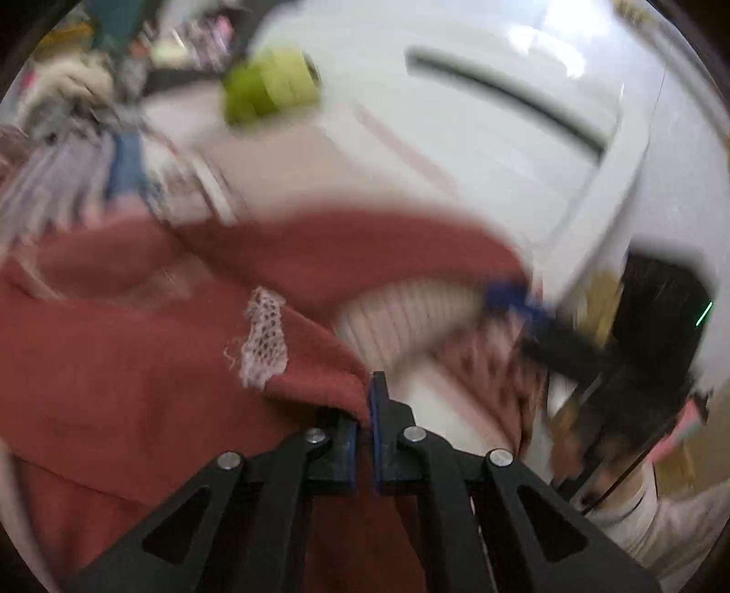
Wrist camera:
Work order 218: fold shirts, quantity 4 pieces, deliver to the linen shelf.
Operator: Is point (x=212, y=93) less than 40 cm away from where the picture was taken? Answer in JSON.
Robot: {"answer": false}
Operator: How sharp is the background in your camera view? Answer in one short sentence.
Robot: The background is noticeably blurry.
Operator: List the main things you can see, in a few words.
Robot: Red garment, black grippers, white table, bright green object, pile of fabrics
Operator: Tell which is farther away: point (x=226, y=260) or point (x=492, y=350). Answer in JSON.
Robot: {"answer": "point (x=492, y=350)"}
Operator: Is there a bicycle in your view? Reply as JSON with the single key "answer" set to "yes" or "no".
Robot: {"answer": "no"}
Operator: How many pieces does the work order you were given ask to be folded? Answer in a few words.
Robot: 4 pieces
Operator: In this image, is point (x=373, y=287) over 47 cm away from the camera? Answer in JSON.
Robot: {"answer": false}
Operator: What is the depth value of the red garment at (x=137, y=388) in cm? A rough figure will do. Answer in JSON.
Robot: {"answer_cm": 14}
